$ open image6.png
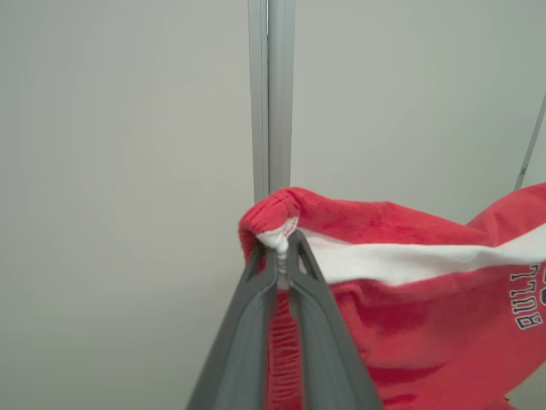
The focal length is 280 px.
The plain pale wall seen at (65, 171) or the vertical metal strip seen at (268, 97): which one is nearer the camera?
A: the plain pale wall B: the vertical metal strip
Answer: A
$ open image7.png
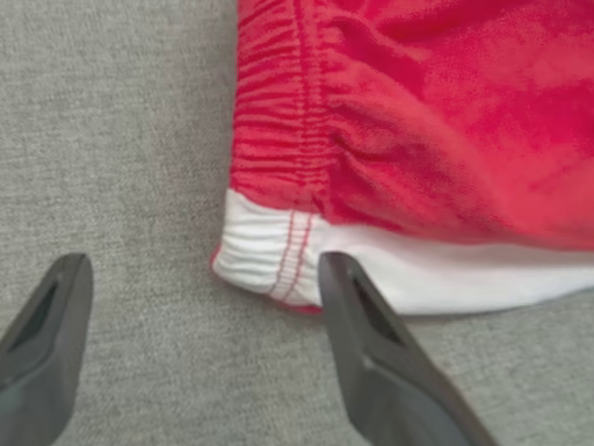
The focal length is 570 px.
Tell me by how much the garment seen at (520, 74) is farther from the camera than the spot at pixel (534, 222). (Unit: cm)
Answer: 2.5 centimeters
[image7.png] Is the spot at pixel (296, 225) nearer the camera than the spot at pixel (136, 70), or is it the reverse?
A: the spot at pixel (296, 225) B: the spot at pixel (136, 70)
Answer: A
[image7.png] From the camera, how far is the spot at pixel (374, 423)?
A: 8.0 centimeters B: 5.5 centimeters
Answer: A
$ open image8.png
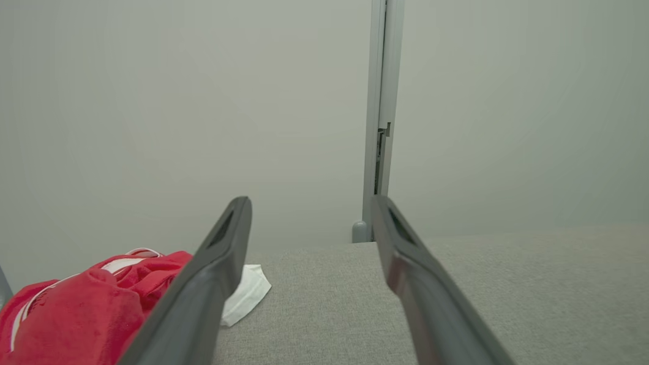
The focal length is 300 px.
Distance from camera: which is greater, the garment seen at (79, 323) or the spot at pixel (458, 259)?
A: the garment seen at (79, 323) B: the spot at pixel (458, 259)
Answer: B
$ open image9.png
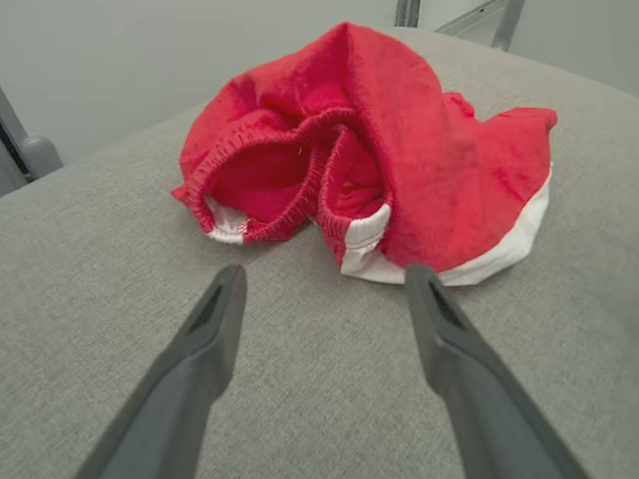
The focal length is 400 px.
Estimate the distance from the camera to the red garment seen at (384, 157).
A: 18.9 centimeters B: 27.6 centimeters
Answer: A
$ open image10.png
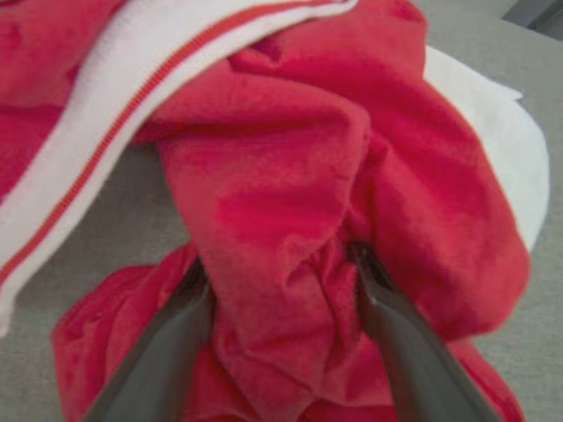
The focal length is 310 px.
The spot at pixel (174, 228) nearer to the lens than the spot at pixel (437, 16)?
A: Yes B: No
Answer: A
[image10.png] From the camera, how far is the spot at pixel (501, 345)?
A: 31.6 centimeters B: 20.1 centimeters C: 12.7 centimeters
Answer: C
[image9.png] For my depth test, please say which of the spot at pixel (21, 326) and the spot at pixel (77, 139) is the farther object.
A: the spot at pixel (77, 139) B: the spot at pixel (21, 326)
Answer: A
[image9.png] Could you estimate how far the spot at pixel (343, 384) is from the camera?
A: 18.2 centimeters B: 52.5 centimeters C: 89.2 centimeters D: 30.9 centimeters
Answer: A
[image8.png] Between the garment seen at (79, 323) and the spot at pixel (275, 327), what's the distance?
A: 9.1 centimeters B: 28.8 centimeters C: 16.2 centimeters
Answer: C
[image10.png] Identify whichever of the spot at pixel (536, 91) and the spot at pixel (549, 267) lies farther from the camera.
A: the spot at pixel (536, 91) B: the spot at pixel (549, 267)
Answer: A
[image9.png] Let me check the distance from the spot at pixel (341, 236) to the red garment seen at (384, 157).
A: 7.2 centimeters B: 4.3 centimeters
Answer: B
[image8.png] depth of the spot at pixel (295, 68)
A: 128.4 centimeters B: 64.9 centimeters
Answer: B
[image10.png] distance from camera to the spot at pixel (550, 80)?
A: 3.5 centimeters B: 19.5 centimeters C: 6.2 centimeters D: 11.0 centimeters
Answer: B
